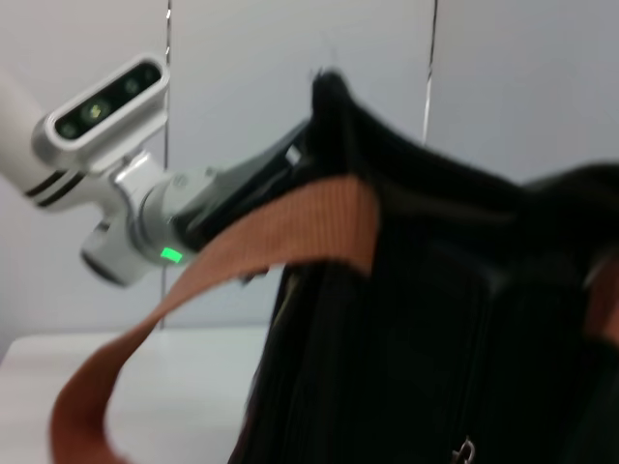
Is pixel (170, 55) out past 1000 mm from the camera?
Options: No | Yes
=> No
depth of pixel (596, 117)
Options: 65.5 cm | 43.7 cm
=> 65.5 cm
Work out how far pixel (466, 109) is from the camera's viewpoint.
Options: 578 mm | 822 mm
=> 822 mm
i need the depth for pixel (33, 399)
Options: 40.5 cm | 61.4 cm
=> 61.4 cm
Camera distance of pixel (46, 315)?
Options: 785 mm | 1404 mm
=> 785 mm
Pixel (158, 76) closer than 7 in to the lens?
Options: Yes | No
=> No
